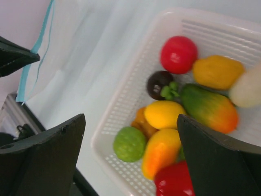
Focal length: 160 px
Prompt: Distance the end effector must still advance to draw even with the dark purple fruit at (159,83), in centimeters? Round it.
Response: 15 centimeters

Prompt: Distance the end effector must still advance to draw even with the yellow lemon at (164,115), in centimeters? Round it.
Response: 9 centimeters

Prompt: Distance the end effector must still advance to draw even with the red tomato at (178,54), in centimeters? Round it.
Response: 18 centimeters

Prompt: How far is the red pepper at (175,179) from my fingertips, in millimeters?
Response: 166 millimeters

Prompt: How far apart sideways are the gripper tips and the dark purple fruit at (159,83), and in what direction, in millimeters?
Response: right: 57 millimeters

